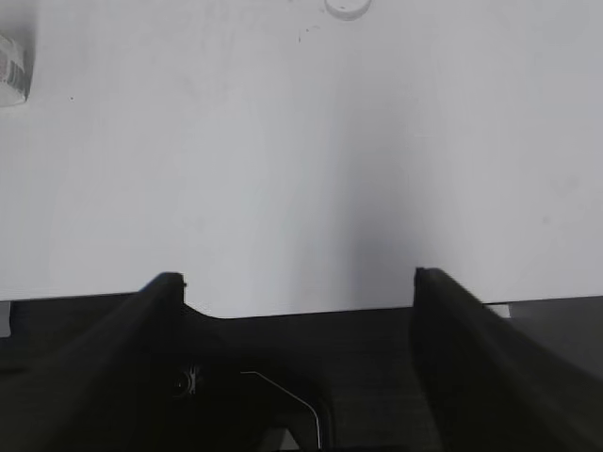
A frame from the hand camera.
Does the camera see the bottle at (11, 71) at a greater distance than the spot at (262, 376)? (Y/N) N.
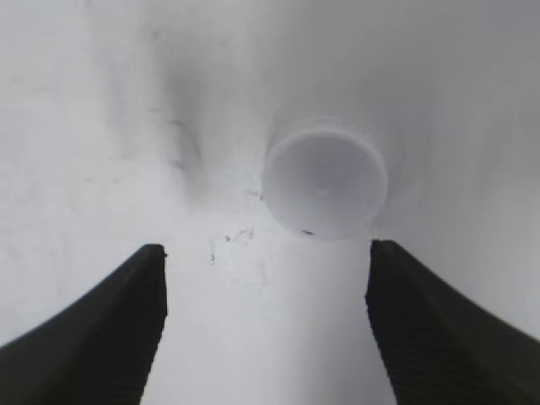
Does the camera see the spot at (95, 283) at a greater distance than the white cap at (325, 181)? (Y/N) Y.
